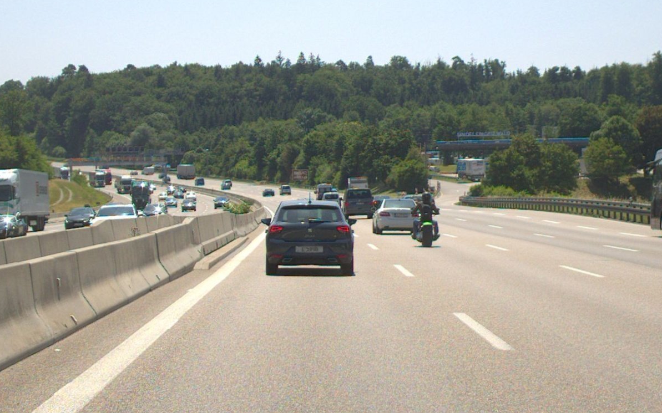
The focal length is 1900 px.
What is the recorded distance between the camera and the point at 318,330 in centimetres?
2103

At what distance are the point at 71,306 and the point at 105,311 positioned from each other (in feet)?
5.38

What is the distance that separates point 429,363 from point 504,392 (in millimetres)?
2422

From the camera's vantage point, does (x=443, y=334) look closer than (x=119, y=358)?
No

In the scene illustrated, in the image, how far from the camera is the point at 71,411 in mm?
13042

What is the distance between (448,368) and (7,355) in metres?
3.80

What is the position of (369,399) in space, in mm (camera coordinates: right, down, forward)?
(283, 1405, 13869)

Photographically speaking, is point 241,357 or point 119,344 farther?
point 119,344

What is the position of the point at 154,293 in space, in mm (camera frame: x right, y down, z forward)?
(-2531, 1242, 27283)

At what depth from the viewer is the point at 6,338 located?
15867 mm

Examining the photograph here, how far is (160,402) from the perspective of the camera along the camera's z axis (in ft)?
44.8

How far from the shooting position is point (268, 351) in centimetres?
1815

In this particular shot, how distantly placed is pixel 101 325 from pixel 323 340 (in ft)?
9.51

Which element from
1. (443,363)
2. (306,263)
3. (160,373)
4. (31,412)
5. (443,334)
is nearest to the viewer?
(31,412)

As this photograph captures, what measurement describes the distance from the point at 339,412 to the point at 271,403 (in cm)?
67

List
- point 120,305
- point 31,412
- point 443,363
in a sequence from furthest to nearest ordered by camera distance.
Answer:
point 120,305 → point 443,363 → point 31,412

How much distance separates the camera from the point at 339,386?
14.9 meters

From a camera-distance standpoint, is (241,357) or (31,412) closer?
(31,412)

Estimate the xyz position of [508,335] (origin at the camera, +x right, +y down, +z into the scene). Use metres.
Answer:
(1.91, 1.38, 20.48)

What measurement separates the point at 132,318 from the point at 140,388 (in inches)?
316

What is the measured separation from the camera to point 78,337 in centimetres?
1921

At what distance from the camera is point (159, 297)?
2681 centimetres

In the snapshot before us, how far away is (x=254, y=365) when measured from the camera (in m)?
16.7
